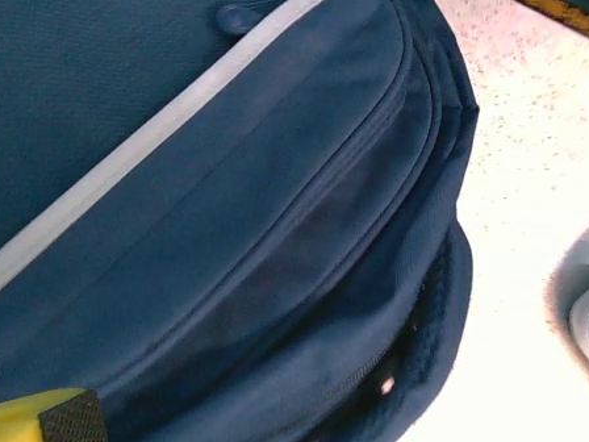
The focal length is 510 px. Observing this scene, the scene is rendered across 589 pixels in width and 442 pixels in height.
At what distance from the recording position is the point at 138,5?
0.21 meters

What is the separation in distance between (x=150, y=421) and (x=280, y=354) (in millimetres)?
49

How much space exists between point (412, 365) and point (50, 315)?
12.8cm

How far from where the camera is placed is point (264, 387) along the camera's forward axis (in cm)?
17.5

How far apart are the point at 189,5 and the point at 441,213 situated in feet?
0.43

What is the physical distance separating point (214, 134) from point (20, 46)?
0.07m

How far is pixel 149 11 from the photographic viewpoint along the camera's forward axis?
20.7 cm

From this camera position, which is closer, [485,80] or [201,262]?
[201,262]

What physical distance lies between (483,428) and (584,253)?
130mm

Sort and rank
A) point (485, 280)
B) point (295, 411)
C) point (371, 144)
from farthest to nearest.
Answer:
point (485, 280) → point (371, 144) → point (295, 411)

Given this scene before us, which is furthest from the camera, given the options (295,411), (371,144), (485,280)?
(485,280)

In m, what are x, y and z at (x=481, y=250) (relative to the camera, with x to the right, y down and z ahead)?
(0.109, 0.017, 0.288)

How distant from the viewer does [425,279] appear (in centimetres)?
20.2

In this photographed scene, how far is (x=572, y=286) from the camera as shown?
0.981ft

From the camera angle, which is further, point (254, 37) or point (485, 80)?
point (485, 80)

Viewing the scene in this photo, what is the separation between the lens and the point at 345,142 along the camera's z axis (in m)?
0.21

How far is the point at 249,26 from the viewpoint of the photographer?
0.21 metres

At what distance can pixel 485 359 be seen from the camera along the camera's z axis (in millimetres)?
273

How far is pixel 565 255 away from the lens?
30.3cm

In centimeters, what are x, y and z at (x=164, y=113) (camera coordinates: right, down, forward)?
(-4.8, -4.0, 19.8)

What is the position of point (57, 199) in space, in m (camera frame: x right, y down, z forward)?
(-0.081, -0.007, 0.184)

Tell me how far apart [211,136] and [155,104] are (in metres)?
0.02

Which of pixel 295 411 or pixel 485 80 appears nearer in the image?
pixel 295 411
